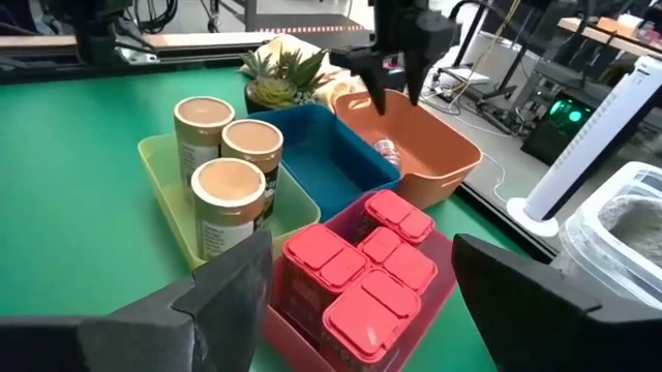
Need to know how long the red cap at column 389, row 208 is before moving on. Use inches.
~2.6 inches.
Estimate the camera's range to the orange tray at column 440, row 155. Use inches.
~20.6 inches.
